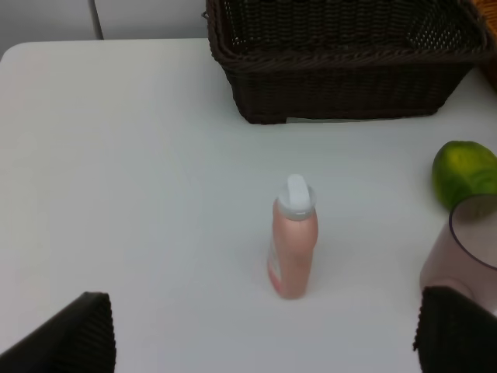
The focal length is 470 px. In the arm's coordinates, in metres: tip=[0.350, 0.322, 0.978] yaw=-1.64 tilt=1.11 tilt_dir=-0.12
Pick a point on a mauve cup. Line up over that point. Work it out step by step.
Mauve cup: at (461, 262)
Spot straight below the gripper: below the image
Gap right in the image: about 0.161 m
Gap up in the image: about 0.117 m
Image right, in the arm's axes = (cos(yaw), sin(yaw)) = (cos(-1.64), sin(-1.64)) = (-0.069, -0.998)
Image up, in the arm's axes = (-sin(yaw), cos(yaw)) = (0.998, -0.069)
Move = gap right * image right + gap up * image up = 0.161 * (-0.069, -0.998) + 0.117 * (0.998, -0.069) = (0.106, -0.169) m
Goal = tip + move = (0.350, 0.322) + (0.106, -0.169) = (0.456, 0.153) m
Distance to move = sqrt(0.106^2 + (-0.169)^2) = 0.199 m
Lined up before the move (within 0.02 m)? 0.199 >= 0.02, so no
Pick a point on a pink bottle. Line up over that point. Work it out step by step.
Pink bottle: at (293, 241)
Spot straight below the gripper: below the image
Gap right in the image: about 0.045 m
Gap up in the image: about 0.133 m
Image right, in the arm's axes = (cos(yaw), sin(yaw)) = (cos(-1.64), sin(-1.64)) = (-0.069, -0.998)
Image up, in the arm's axes = (-sin(yaw), cos(yaw)) = (0.998, -0.069)
Move = gap right * image right + gap up * image up = 0.045 * (-0.069, -0.998) + 0.133 * (0.998, -0.069) = (0.130, -0.054) m
Goal = tip + move = (0.350, 0.322) + (0.130, -0.054) = (0.480, 0.268) m
Distance to move = sqrt(0.130^2 + (-0.054)^2) = 0.141 m
Lined up before the move (within 0.02 m)? 0.141 >= 0.02, so no
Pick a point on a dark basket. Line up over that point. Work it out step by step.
Dark basket: at (297, 58)
Spot straight below the gripper: below the image
Gap right in the image: about 0.059 m
Gap up in the image: about 0.329 m
Image right, in the arm's axes = (cos(yaw), sin(yaw)) = (cos(-1.64), sin(-1.64)) = (-0.069, -0.998)
Image up, in the arm's axes = (-sin(yaw), cos(yaw)) = (0.998, -0.069)
Move = gap right * image right + gap up * image up = 0.059 * (-0.069, -0.998) + 0.329 * (0.998, -0.069) = (0.324, -0.082) m
Goal = tip + move = (0.350, 0.322) + (0.324, -0.082) = (0.674, 0.240) m
Distance to move = sqrt(0.324^2 + (-0.082)^2) = 0.334 m
Lined up before the move (within 0.02 m)? 0.334 >= 0.02, so no
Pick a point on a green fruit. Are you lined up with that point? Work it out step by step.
Green fruit: at (464, 166)
Spot straight below the gripper: below the image
Gap right in the image: about 0.214 m
Gap up in the image: about 0.238 m
Image right, in the arm's axes = (cos(yaw), sin(yaw)) = (cos(-1.64), sin(-1.64)) = (-0.069, -0.998)
Image up, in the arm's axes = (-sin(yaw), cos(yaw)) = (0.998, -0.069)
Move = gap right * image right + gap up * image up = 0.214 * (-0.069, -0.998) + 0.238 * (0.998, -0.069) = (0.223, -0.230) m
Goal = tip + move = (0.350, 0.322) + (0.223, -0.230) = (0.573, 0.092) m
Distance to move = sqrt(0.223^2 + (-0.230)^2) = 0.320 m
Lined up (within 0.02 m)? 0.320 >= 0.02, so no
